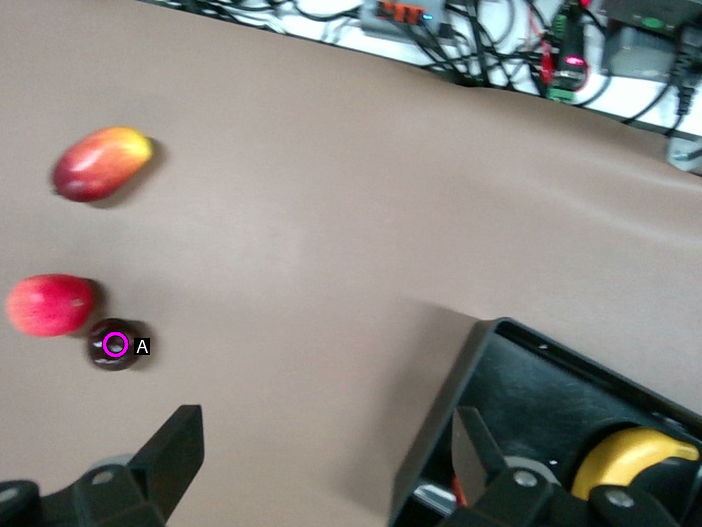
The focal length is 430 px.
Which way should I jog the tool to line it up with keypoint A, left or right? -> left
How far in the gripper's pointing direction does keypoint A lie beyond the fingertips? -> 30.6 centimeters
